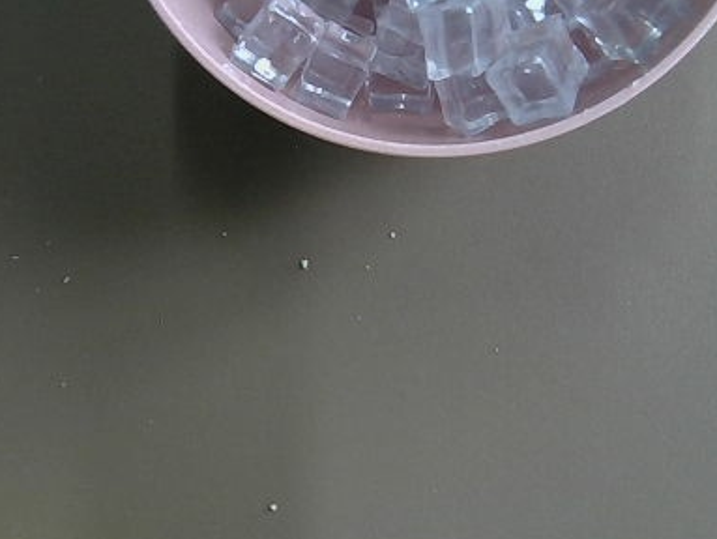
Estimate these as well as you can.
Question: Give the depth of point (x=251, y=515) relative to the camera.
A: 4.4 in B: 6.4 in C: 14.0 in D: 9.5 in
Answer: C: 14.0 in

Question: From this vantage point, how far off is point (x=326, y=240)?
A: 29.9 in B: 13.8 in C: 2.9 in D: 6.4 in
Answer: B: 13.8 in

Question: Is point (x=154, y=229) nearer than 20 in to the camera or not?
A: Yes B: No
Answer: A: Yes

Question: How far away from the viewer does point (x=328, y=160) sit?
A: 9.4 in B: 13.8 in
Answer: B: 13.8 in

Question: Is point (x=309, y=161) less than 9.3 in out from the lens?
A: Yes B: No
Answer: B: No

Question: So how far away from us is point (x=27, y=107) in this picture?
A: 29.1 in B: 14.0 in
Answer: B: 14.0 in

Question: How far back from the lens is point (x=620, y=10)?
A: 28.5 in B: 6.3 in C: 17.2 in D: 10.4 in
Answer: D: 10.4 in

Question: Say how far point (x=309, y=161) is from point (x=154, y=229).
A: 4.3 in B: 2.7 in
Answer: B: 2.7 in

